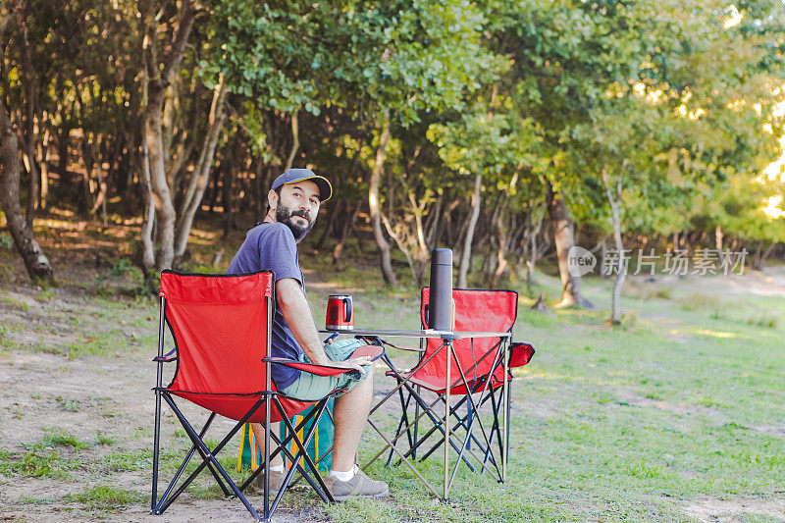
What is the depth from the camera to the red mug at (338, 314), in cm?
402.7
